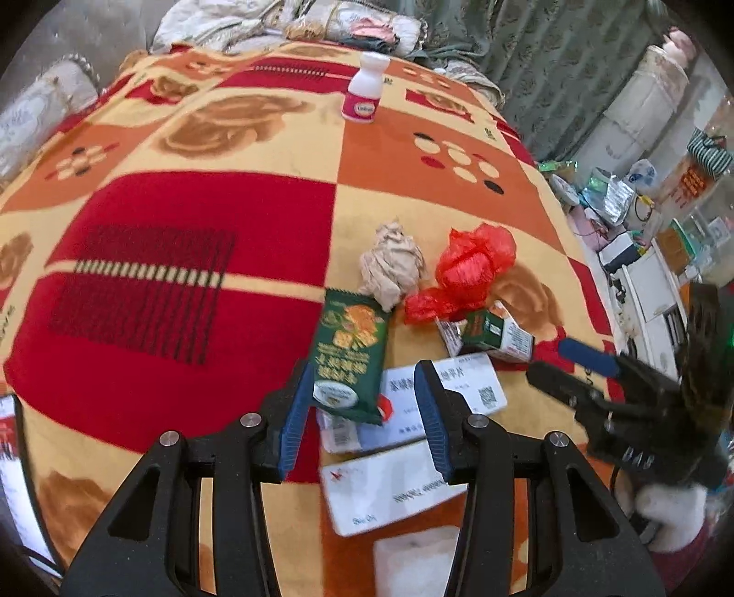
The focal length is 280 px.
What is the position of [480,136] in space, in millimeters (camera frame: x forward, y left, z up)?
(455, -229, 322)

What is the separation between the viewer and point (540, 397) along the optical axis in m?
0.207

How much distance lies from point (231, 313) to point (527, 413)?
9.60 inches

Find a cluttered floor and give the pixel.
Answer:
(642,221)

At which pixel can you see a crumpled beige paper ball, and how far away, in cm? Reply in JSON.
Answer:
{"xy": [392, 267], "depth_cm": 19.1}

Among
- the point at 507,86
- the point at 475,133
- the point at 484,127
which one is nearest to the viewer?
the point at 475,133

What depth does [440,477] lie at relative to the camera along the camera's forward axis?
14.0cm

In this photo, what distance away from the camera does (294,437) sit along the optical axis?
0.268 feet

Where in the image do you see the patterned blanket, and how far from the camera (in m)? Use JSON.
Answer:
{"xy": [184, 285], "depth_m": 0.175}

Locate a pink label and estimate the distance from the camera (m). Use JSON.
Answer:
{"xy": [360, 108], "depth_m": 0.327}

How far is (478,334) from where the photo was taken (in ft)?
0.591

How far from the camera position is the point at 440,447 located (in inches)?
2.96

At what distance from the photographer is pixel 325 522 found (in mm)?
128

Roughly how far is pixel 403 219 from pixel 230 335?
0.609 ft

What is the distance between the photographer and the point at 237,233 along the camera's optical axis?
0.208 meters

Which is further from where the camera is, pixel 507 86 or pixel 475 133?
pixel 507 86

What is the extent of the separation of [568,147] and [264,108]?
8.193ft

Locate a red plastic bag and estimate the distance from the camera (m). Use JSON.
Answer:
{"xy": [468, 271], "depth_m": 0.200}

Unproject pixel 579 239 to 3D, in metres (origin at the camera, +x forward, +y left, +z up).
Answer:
(1.433, -1.419, 0.399)

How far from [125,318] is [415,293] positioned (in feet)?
0.702

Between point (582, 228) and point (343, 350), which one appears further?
point (582, 228)

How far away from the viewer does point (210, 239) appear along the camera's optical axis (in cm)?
19.8

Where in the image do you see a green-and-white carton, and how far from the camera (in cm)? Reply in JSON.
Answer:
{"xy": [498, 335], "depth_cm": 18.3}
